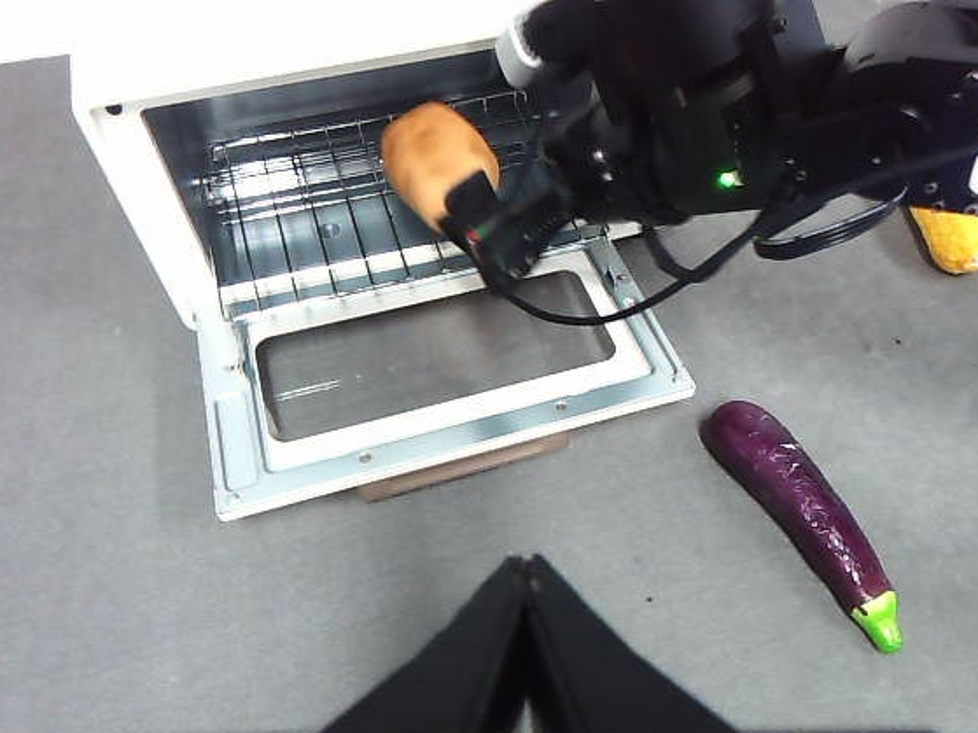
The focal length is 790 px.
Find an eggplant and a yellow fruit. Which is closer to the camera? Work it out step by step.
Eggplant: at (746, 438), depth ≈ 48.1 cm
Yellow fruit: at (959, 240), depth ≈ 57.6 cm
Comparison: 48.1 < 57.6
Answer: eggplant
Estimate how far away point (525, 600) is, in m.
0.11
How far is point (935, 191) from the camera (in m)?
0.28
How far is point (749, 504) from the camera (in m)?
0.49
